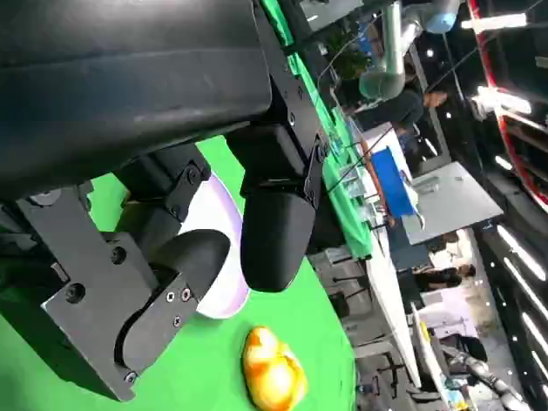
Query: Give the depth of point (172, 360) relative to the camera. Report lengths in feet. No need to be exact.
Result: 1
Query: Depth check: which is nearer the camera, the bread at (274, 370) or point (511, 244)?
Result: bread at (274, 370)
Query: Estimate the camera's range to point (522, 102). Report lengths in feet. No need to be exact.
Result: 12
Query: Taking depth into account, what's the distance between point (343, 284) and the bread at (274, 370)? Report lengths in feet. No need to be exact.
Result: 7
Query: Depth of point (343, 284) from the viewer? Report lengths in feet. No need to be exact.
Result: 8
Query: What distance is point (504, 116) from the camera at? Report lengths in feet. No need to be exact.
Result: 14
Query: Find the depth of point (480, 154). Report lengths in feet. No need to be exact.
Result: 15
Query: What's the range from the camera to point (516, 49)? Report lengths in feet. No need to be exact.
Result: 12
